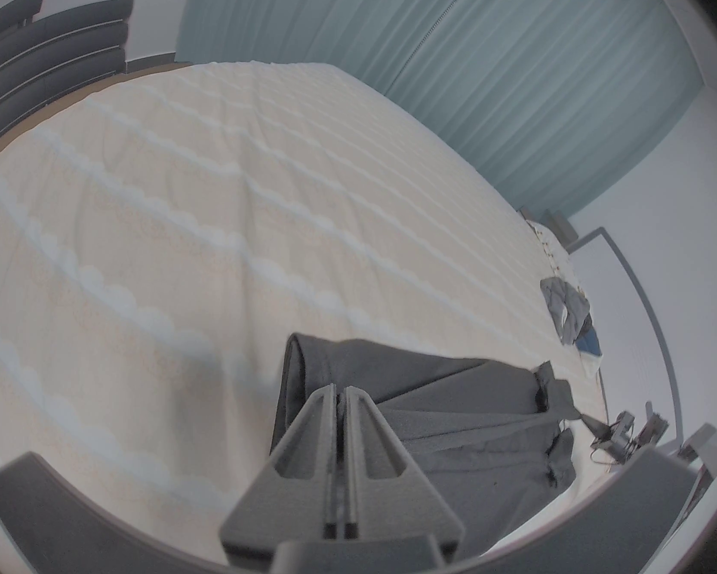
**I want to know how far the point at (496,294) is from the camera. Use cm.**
38.0 centimetres

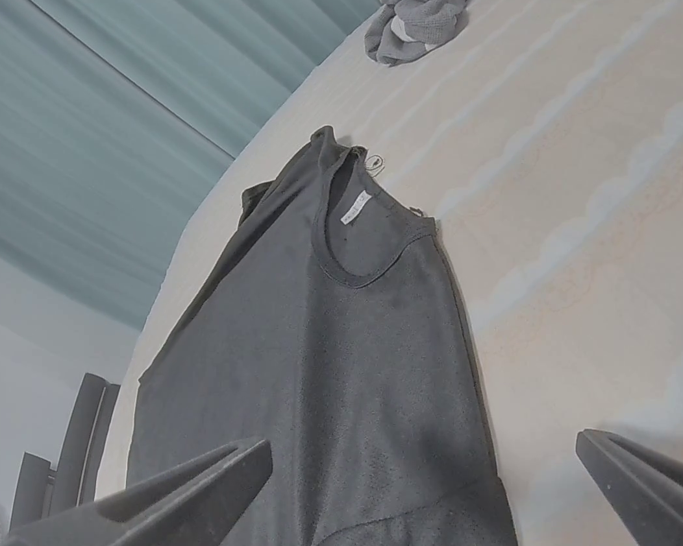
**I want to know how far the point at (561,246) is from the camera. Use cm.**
12.4 centimetres

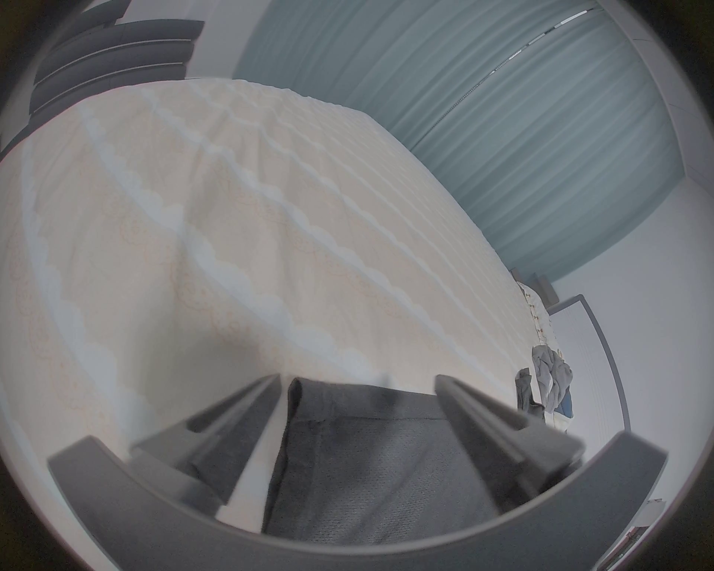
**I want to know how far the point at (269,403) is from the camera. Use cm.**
7.4 centimetres

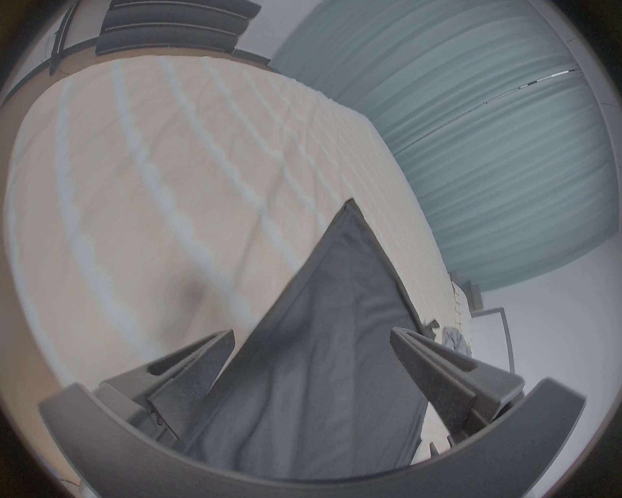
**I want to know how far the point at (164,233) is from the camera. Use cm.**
10.6 centimetres

